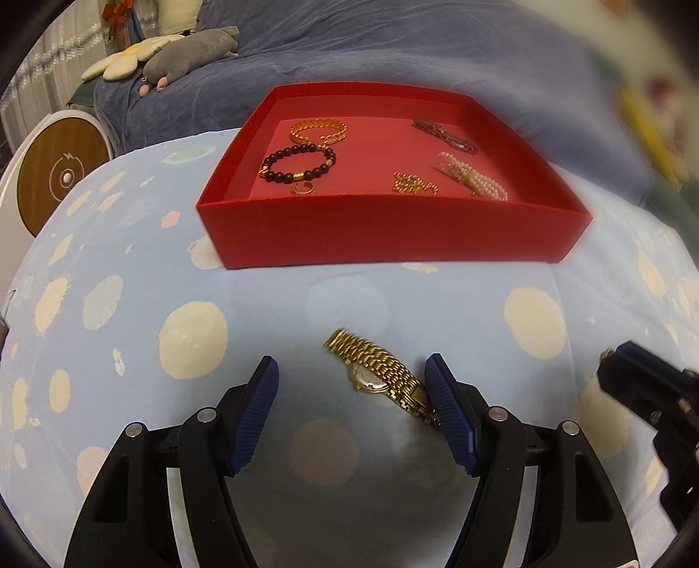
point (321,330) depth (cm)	13.3
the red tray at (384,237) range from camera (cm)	13.7
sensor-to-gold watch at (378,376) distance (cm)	11.7
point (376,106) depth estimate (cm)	26.8
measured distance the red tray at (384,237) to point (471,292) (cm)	6.1
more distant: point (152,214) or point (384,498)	point (152,214)
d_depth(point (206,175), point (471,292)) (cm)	6.6
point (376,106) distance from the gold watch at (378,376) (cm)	30.4
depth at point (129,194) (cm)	20.9
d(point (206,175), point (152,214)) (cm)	6.4
